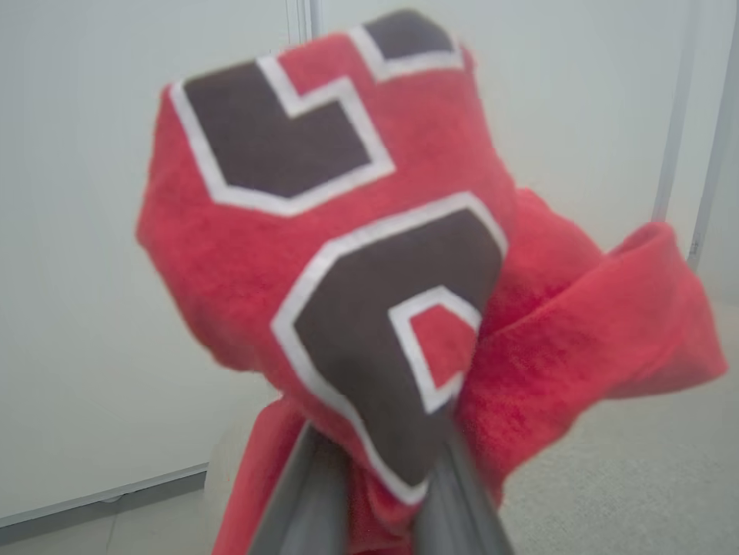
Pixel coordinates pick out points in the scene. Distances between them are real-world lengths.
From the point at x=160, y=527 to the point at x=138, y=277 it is 44.8 centimeters.
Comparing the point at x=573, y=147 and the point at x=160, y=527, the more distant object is the point at x=573, y=147.
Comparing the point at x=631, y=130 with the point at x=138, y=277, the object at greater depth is the point at x=631, y=130.
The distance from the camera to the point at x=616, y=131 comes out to 88.5 centimeters.
